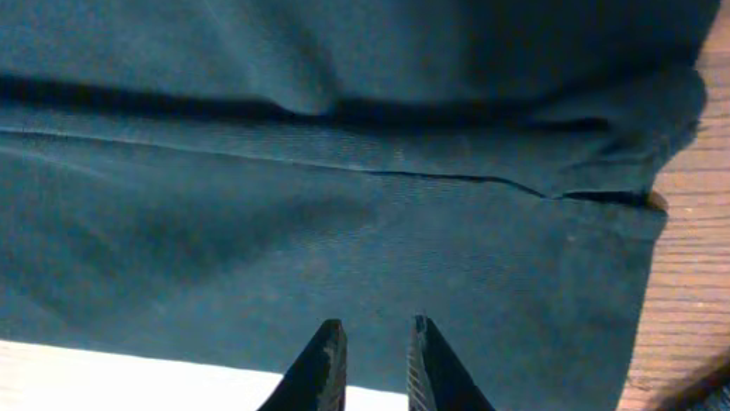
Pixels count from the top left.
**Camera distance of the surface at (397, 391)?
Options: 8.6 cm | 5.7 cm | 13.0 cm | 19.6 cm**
19.6 cm

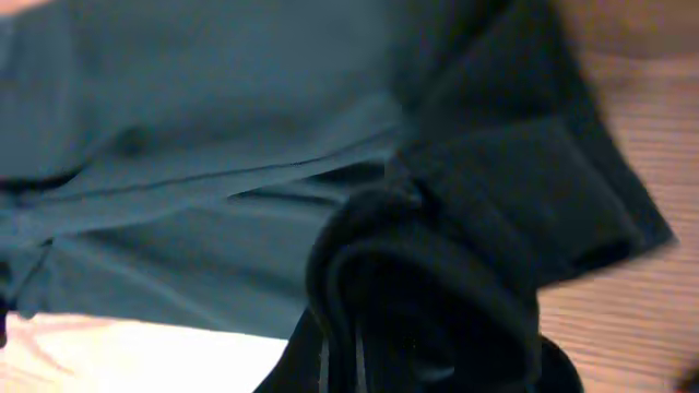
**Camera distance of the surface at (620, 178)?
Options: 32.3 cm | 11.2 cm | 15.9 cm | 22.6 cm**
15.9 cm

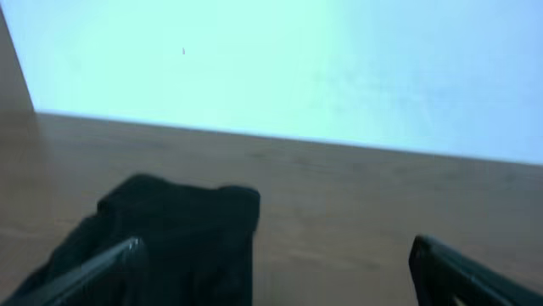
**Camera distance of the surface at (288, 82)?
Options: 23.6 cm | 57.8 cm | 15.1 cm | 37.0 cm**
57.8 cm

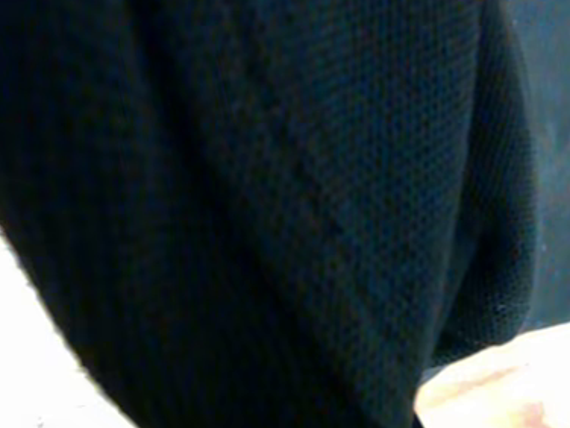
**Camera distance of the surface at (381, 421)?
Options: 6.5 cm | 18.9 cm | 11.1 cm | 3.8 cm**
6.5 cm

